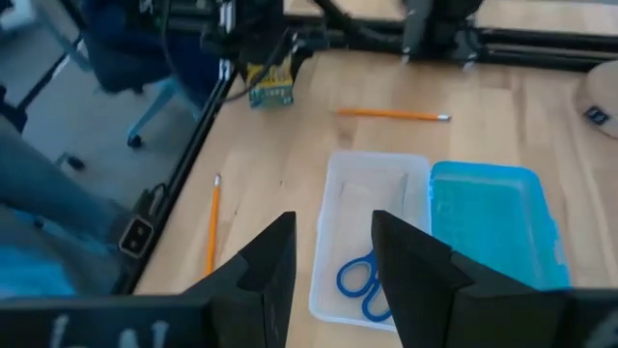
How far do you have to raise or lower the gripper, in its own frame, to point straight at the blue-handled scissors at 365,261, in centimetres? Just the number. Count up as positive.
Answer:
-17.9
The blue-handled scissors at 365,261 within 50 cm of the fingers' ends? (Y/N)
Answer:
Y
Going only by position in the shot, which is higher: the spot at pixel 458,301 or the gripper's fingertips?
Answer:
the gripper's fingertips
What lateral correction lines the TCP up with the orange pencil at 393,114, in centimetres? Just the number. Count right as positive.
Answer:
+12.7
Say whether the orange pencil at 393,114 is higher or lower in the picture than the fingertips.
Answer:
higher
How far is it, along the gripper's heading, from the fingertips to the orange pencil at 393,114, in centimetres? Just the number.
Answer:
40.9
